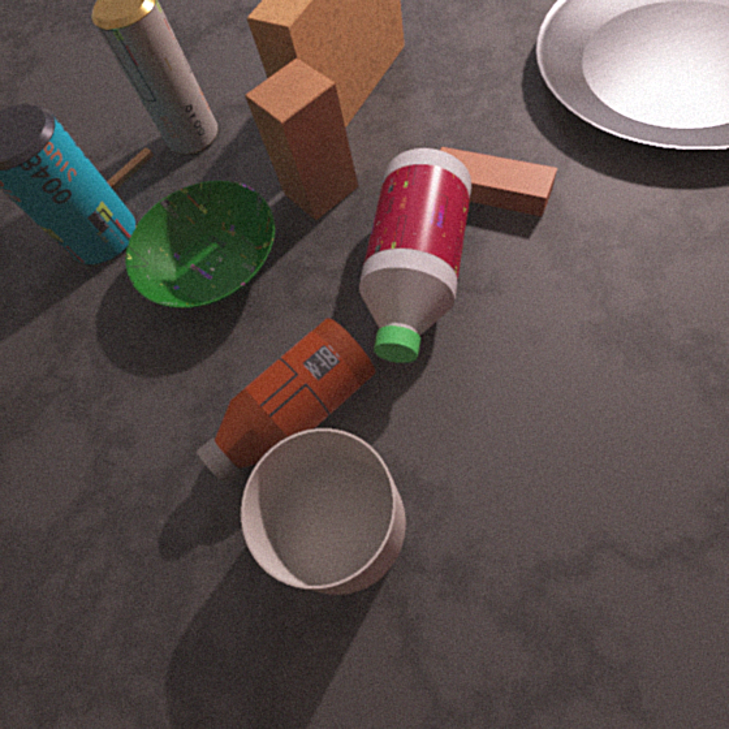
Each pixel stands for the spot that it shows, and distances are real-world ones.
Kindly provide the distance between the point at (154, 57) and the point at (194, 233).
14.1 cm.

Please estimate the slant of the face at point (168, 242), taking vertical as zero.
40 deg.

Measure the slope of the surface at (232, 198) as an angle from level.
55 deg.

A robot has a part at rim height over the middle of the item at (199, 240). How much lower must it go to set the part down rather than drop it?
3.3 cm.

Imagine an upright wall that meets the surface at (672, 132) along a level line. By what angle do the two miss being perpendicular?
22 deg.

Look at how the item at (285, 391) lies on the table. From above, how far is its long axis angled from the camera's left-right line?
42 deg.

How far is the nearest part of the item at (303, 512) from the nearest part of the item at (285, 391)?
1.0 cm.

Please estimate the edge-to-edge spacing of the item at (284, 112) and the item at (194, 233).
2.7 cm.

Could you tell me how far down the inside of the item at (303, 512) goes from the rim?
6.2 cm.

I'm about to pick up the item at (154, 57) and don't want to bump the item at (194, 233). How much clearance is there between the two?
7.8 cm.

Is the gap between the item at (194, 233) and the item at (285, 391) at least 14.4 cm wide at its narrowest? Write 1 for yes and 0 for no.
0

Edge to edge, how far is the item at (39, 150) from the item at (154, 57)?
7.7 cm.

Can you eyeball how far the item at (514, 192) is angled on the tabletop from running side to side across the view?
23 deg.

